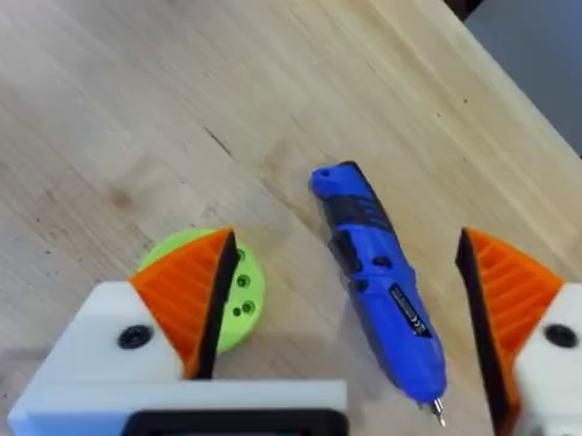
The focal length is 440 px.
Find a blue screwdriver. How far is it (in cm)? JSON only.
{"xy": [381, 297], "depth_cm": 33.1}
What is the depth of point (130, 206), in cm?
32.2
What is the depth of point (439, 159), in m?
0.45
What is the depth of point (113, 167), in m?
0.32
